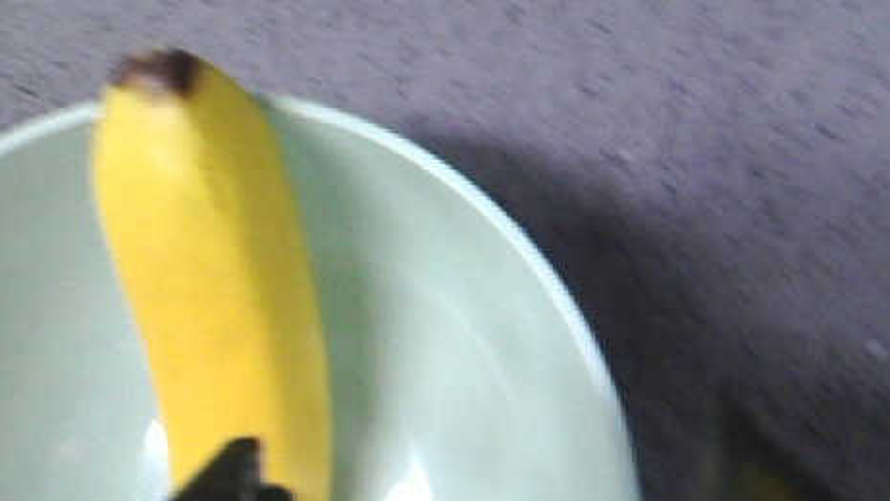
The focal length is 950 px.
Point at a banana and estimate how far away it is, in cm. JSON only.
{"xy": [195, 203], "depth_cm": 18.9}
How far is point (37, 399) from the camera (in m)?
0.27
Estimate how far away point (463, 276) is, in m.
0.24
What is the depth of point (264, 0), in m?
0.32
